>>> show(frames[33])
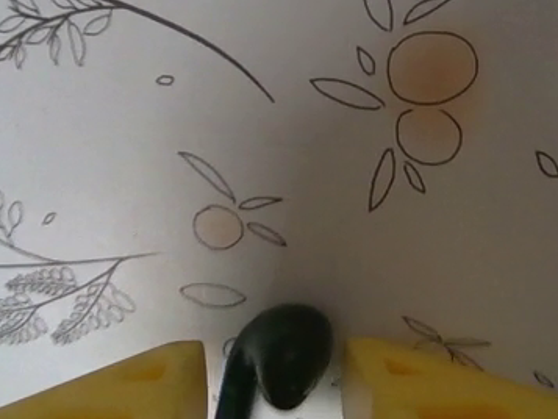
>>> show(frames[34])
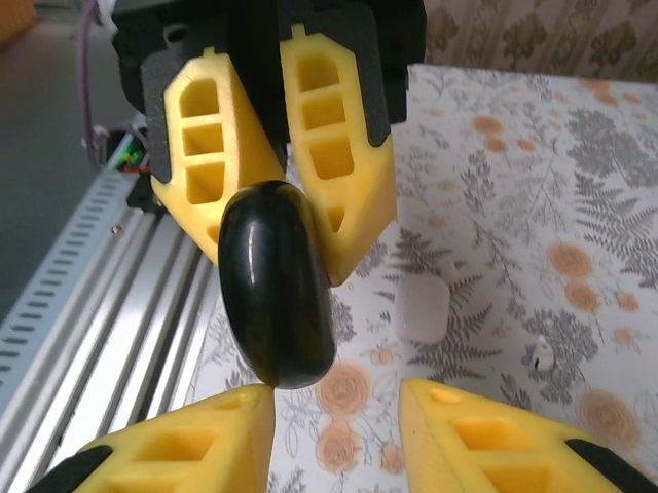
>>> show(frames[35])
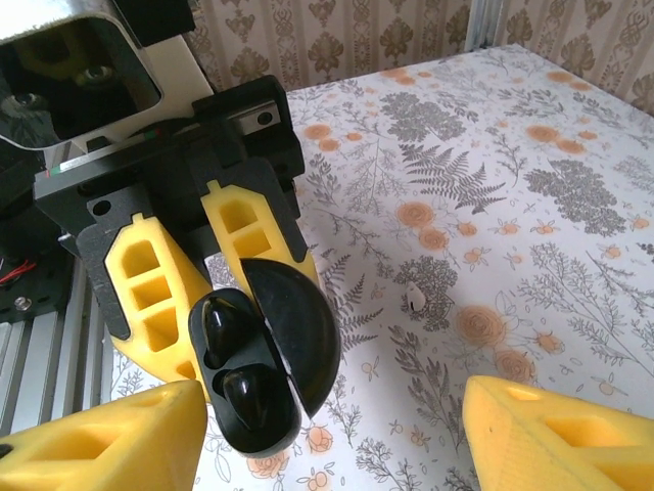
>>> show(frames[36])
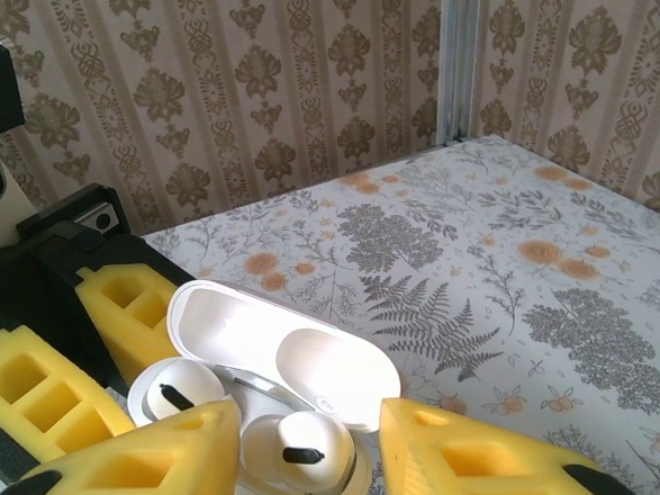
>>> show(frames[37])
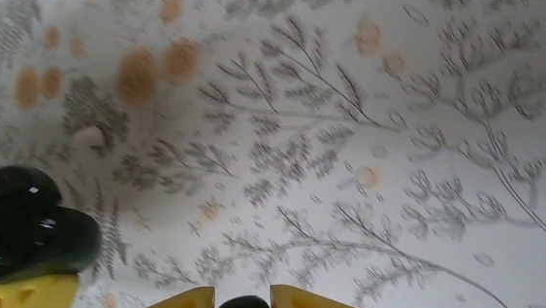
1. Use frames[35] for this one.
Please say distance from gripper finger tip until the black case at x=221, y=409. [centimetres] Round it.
approx 3 centimetres
